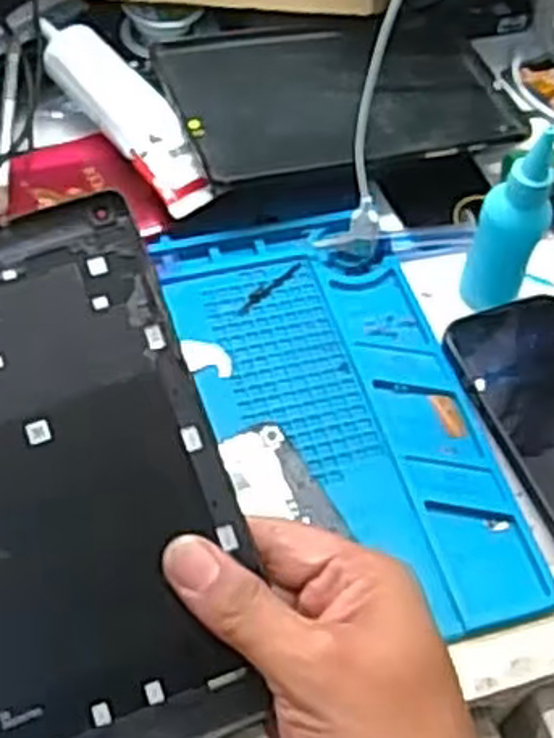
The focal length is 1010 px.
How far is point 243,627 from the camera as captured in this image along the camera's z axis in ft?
1.167

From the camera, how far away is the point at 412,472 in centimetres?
50.8

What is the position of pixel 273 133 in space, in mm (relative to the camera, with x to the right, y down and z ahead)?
(-2, -134, 569)

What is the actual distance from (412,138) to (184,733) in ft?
1.232

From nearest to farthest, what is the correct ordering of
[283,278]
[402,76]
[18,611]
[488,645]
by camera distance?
[18,611] → [488,645] → [283,278] → [402,76]

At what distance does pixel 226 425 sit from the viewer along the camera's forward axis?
20.01 inches

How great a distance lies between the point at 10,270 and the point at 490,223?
0.845ft

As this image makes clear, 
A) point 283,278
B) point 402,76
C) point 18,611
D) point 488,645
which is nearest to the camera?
point 18,611

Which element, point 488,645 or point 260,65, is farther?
point 260,65

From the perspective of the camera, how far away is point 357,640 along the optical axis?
1.121 ft

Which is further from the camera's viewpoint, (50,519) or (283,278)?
(283,278)

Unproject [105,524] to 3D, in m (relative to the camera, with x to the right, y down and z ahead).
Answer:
(-0.064, 0.057, 0.379)

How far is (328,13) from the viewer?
2.120 feet

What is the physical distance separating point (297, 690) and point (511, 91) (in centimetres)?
44.2

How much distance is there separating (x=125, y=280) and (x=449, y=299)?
24.3cm

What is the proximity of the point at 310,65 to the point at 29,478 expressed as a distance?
0.361m

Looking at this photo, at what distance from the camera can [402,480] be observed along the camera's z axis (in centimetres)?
50.5

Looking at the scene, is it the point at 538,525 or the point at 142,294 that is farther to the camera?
the point at 538,525

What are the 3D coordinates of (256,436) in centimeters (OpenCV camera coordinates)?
(-1.1, 3.3, 50.4)

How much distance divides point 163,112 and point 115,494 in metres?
0.276

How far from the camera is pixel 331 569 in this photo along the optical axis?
1.227 feet

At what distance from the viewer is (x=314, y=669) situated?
335 mm

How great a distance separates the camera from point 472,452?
0.517 m
